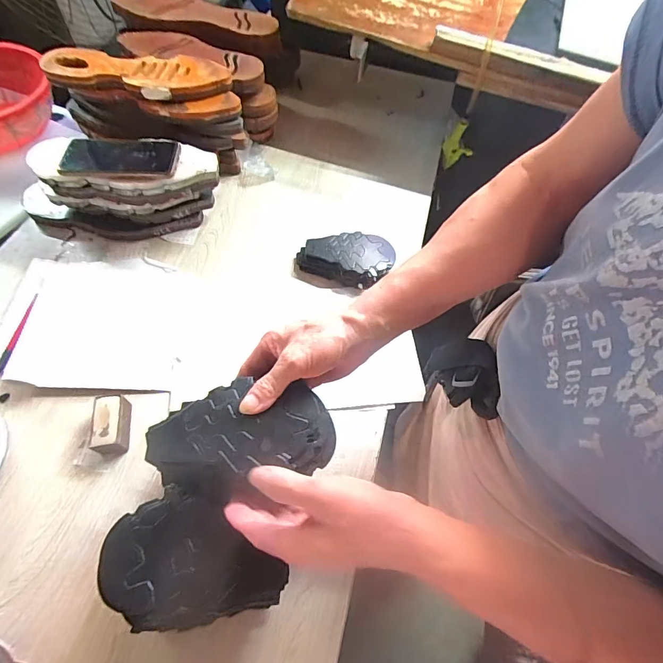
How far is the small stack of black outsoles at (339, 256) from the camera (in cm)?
66.4
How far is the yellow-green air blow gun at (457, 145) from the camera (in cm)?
81.2
